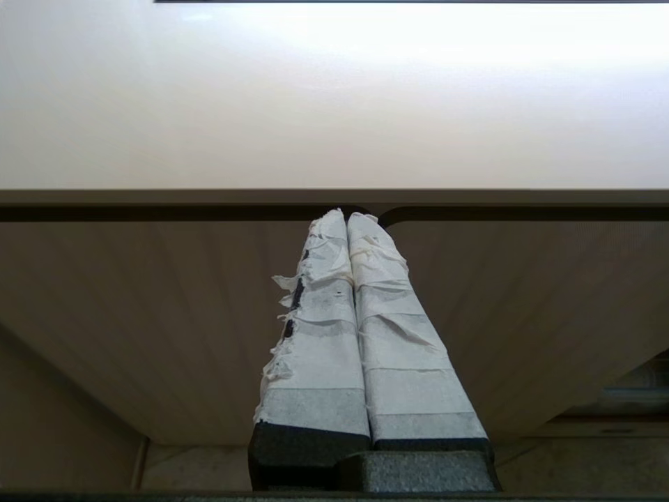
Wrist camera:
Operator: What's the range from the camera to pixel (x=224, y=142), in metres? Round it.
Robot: About 0.35 metres
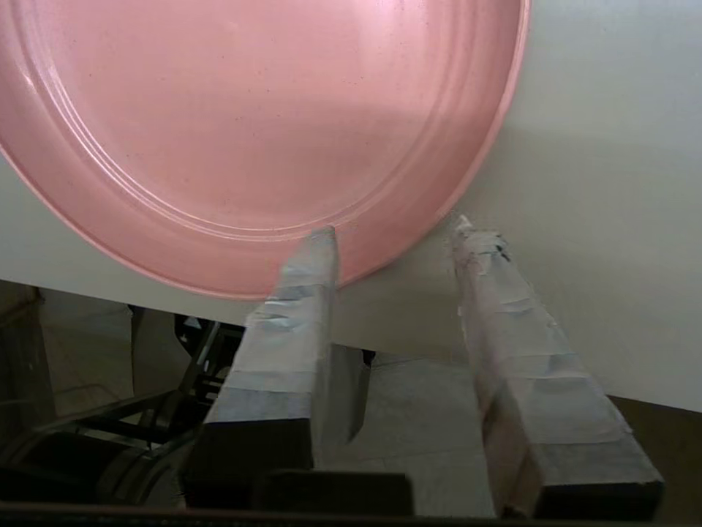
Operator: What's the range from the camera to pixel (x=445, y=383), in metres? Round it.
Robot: About 1.38 metres
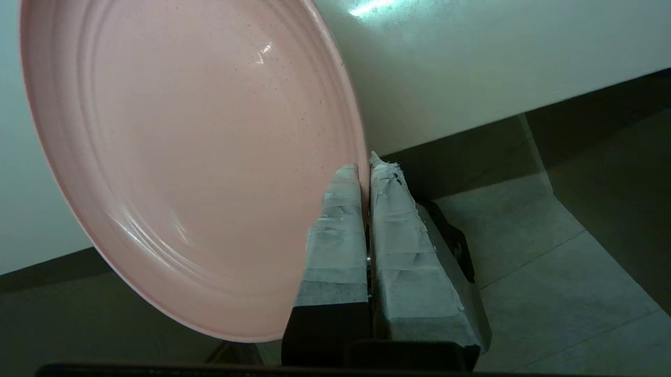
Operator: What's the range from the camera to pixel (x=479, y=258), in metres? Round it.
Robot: About 1.21 metres
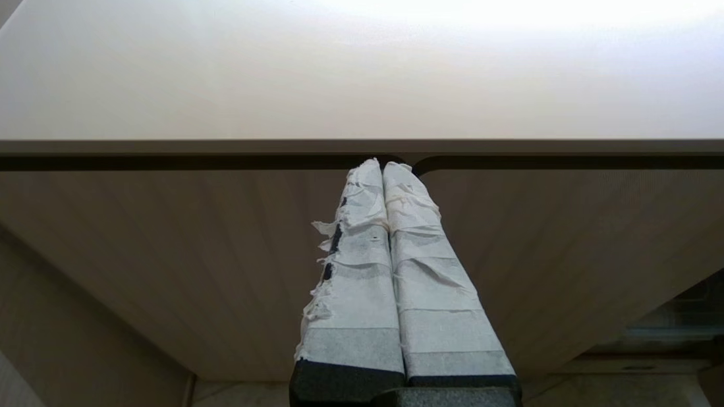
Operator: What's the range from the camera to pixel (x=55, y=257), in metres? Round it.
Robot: About 0.48 metres
